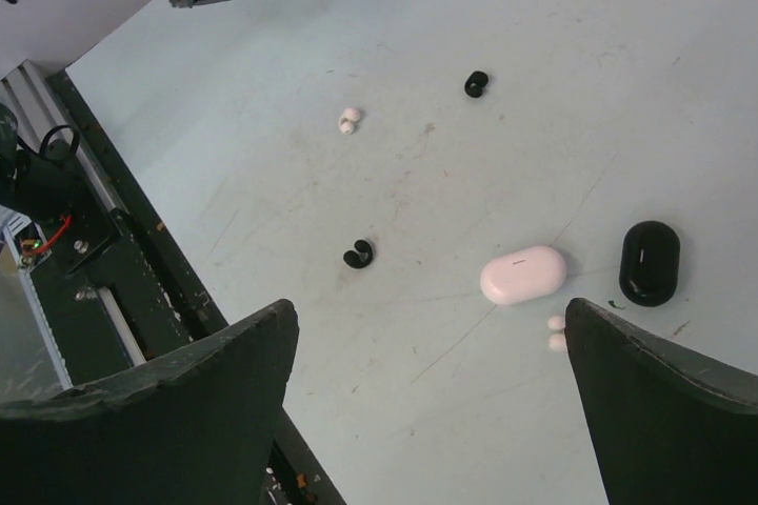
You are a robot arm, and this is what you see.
<question>What is the projected distance from the fingertips to the black C-shaped bud near 358,254 along the approach direction?</question>
<answer>17.8 centimeters ahead.</answer>
<question>Quick one: lateral offset from the jaws to the black C-shaped bud near 358,254?</question>
<answer>Close to 6.5 centimeters to the left.</answer>
<question>The shut white case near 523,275 sideways from the fingers: how far?</question>
<answer>Approximately 7.1 centimeters to the right.</answer>
<question>Forward distance along the gripper's axis, fingertips to the white bud near 350,116?</question>
<answer>Close to 32.2 centimeters.</answer>
<question>Side offset from my fingertips to the white bud near 350,116?</question>
<answer>Around 8.2 centimeters to the left.</answer>
